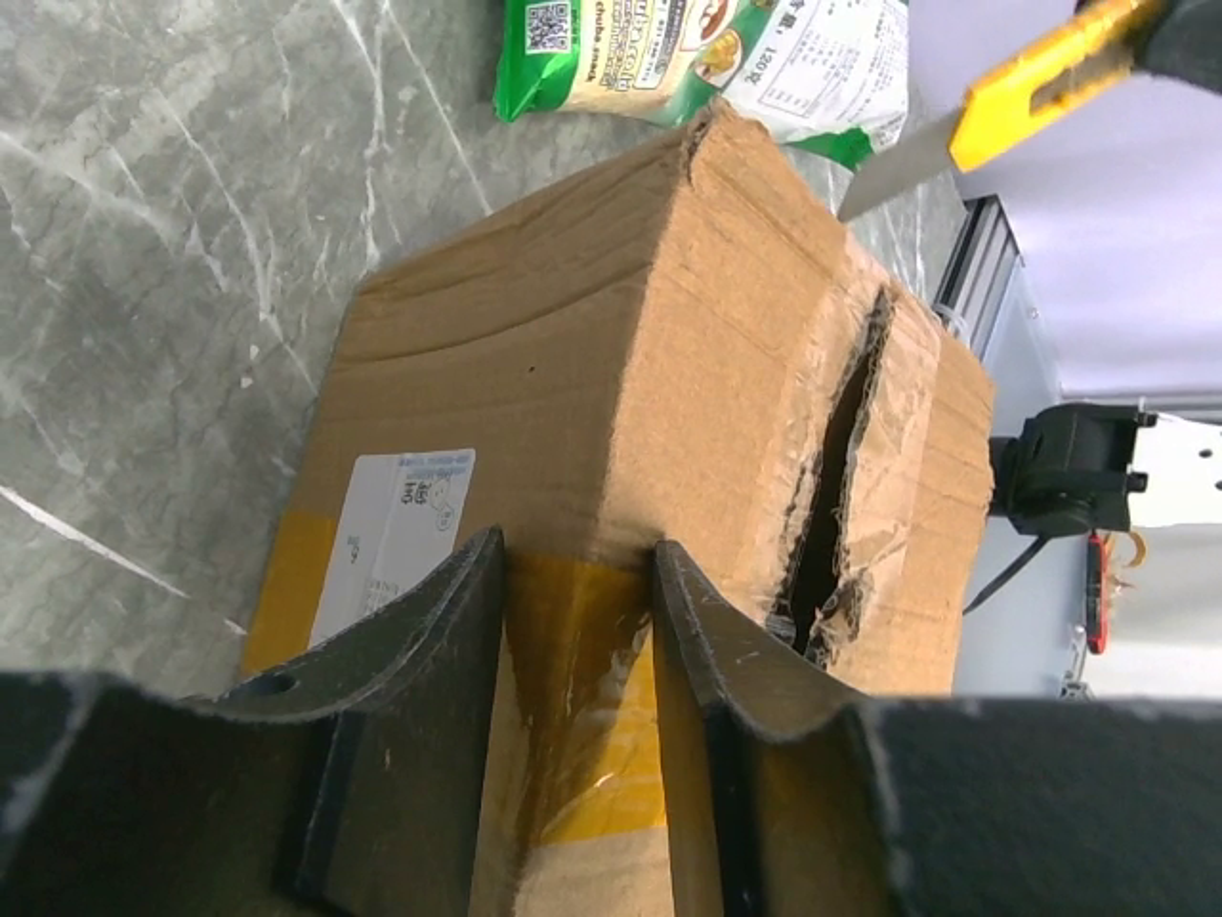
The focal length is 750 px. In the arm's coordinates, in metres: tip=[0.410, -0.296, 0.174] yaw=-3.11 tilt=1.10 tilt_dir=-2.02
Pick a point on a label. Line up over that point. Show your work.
Label: pixel (401, 516)
Going straight down, the gripper lands at: (578, 552)
Error right in the picture ≈ -0.009 m
Error up in the picture ≈ 0.004 m
Picture right, in the arm's axes = (cos(yaw), sin(yaw)) = (cos(-3.11), sin(-3.11)) = (-1.000, -0.032)
Picture up, in the arm's axes = (-sin(yaw), cos(yaw)) = (0.032, -1.000)
Move = error right · picture right + error up · picture up = -0.009 · (-1.000, -0.032) + 0.004 · (0.032, -1.000) = (0.009, -0.004) m
Goal = tip + move = (0.410, -0.296) + (0.009, -0.004) = (0.419, -0.300) m
Distance to move = √(0.009² + (-0.004)²) = 0.010 m
Lined up already (within 0.02 m)? 0.010 < 0.02, so yes
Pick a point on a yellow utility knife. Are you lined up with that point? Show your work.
Yellow utility knife: pixel (1079, 58)
Going straight down, the gripper lands at: (578, 552)
Error right in the picture ≈ 0.083 m
Error up in the picture ≈ 0.106 m
Picture right, in the arm's axes = (cos(yaw), sin(yaw)) = (cos(-3.11), sin(-3.11)) = (-1.000, -0.032)
Picture up, in the arm's axes = (-sin(yaw), cos(yaw)) = (0.032, -1.000)
Move = error right · picture right + error up · picture up = 0.083 · (-1.000, -0.032) + 0.106 · (0.032, -1.000) = (-0.080, -0.109) m
Goal = tip + move = (0.410, -0.296) + (-0.080, -0.109) = (0.330, -0.405) m
Distance to move = √((-0.080)² + (-0.109)²) = 0.135 m
Lined up (within 0.02 m)? 0.135 ≥ 0.02, so no
